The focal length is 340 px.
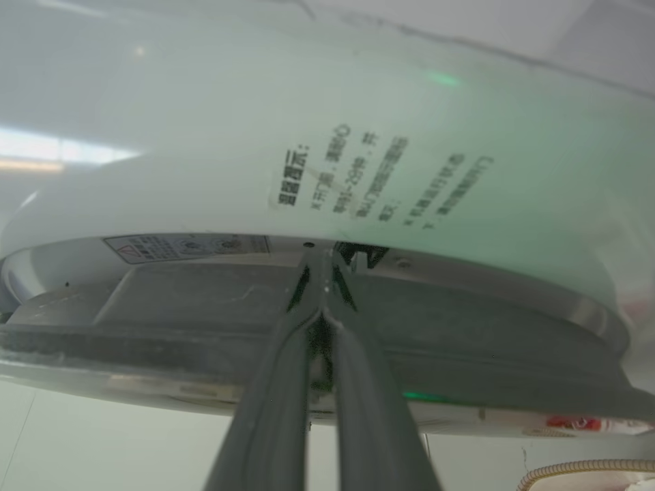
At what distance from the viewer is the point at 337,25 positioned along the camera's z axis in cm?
5.7

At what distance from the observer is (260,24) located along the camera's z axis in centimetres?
5.7

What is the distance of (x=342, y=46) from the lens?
0.059 metres

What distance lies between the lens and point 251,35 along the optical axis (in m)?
0.058
